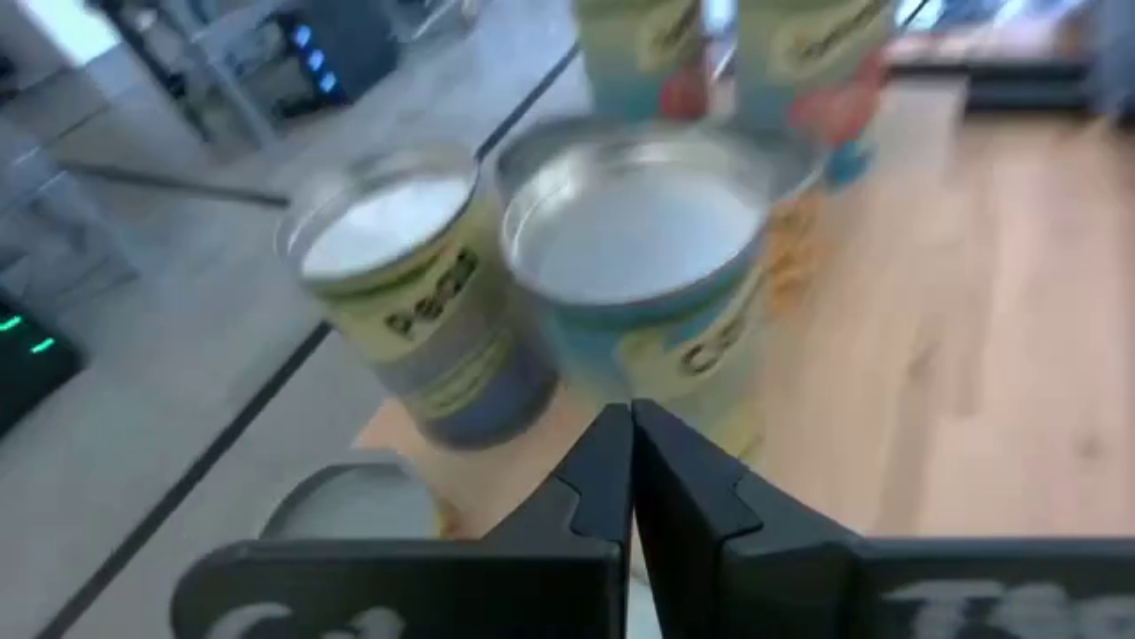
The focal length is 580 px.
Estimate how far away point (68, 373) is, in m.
1.93
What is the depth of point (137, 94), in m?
3.80
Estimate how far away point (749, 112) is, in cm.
26.2
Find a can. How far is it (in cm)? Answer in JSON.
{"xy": [387, 233], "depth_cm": 16.8}
